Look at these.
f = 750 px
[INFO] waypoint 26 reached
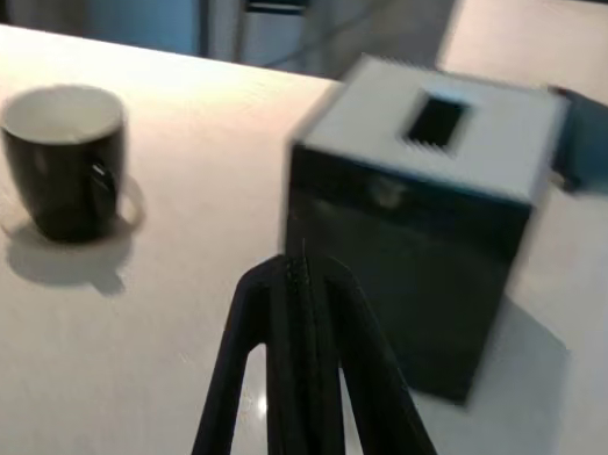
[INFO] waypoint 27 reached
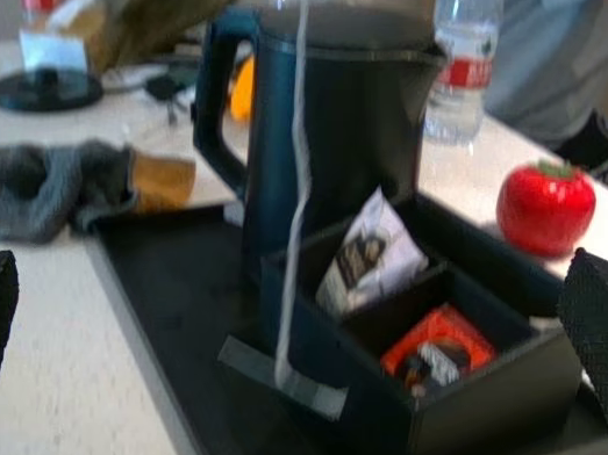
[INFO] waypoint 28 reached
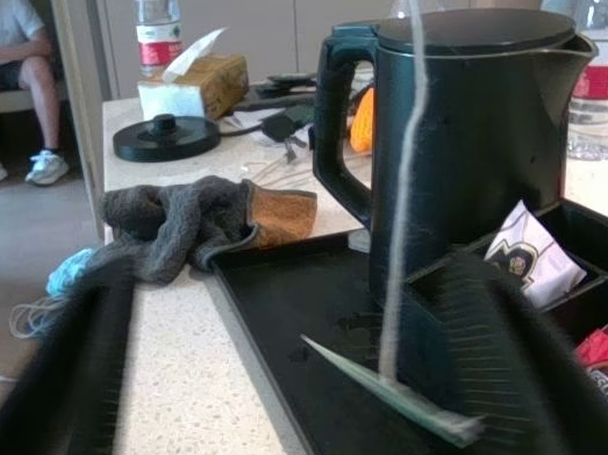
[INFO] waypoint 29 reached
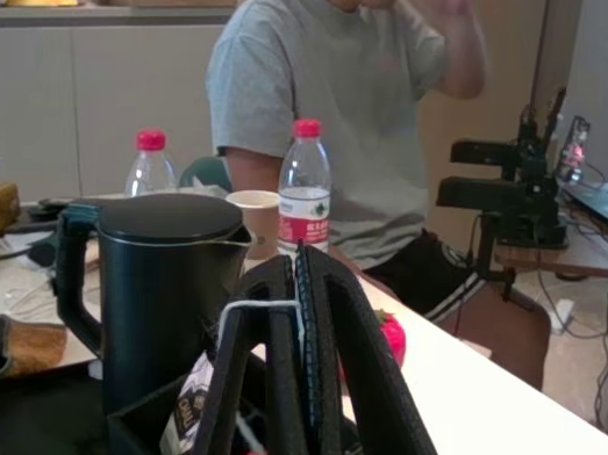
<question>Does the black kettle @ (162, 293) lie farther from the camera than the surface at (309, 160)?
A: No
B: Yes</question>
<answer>A</answer>
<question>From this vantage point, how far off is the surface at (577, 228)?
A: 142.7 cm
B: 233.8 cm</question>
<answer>A</answer>
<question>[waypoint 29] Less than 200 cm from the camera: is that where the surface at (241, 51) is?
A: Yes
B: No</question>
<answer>A</answer>
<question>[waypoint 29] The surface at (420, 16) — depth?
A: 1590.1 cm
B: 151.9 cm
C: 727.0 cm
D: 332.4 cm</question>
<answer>B</answer>
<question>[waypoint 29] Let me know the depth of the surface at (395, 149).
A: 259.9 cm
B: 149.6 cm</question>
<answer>B</answer>
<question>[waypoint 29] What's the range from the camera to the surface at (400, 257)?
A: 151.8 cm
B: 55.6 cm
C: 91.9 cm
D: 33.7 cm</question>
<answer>A</answer>
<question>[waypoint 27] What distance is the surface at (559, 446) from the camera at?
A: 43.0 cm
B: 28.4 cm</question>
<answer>A</answer>
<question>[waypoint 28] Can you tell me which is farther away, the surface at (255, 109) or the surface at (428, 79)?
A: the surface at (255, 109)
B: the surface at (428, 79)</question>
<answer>A</answer>
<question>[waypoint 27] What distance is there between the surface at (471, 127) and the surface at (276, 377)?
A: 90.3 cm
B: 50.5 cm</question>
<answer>B</answer>
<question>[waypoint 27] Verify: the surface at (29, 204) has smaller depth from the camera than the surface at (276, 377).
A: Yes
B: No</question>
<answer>B</answer>
